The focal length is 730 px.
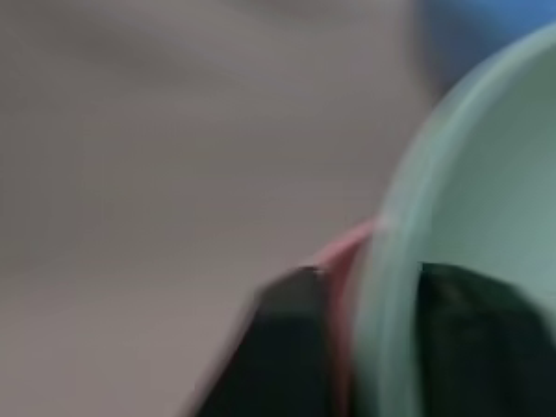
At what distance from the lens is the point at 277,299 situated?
0.079 m

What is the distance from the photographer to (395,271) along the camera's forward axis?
0.083 metres

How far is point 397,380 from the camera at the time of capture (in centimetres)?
7.6

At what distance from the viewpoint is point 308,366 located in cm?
6.8

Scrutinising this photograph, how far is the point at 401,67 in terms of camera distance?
268 mm

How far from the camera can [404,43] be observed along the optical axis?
276 mm

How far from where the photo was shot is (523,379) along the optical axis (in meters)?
0.066

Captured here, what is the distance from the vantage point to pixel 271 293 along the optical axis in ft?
0.263

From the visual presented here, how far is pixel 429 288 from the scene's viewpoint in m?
0.080
